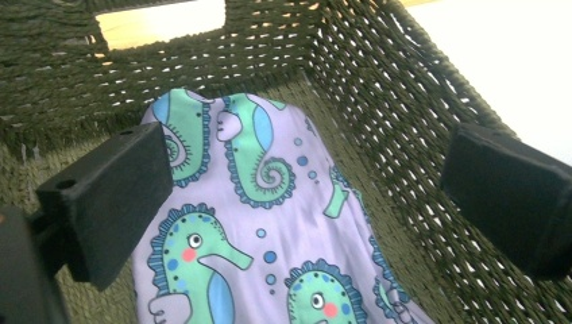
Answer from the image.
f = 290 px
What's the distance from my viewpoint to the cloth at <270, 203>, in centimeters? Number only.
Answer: 20.7
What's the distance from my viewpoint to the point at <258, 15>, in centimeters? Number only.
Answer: 21.9
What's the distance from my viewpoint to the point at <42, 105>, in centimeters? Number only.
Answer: 19.9
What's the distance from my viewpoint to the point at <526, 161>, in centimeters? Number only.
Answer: 6.6
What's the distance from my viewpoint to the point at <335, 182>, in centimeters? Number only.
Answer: 20.9
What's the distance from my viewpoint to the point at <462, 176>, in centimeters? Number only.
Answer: 8.3
